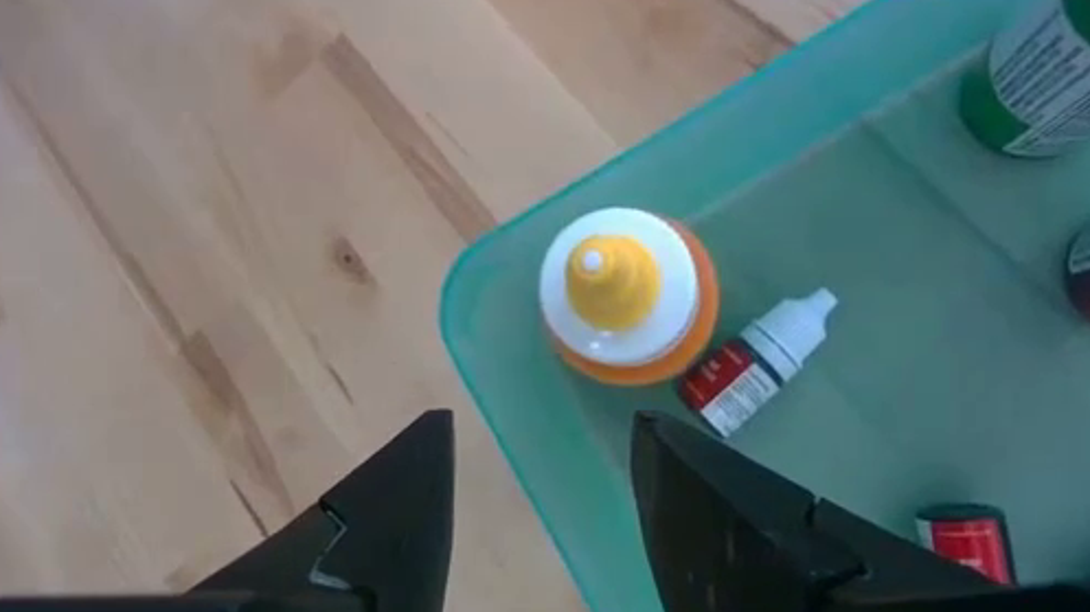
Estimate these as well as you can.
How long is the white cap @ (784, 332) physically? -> 0.025 meters.
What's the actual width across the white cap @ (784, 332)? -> 0.015 meters.
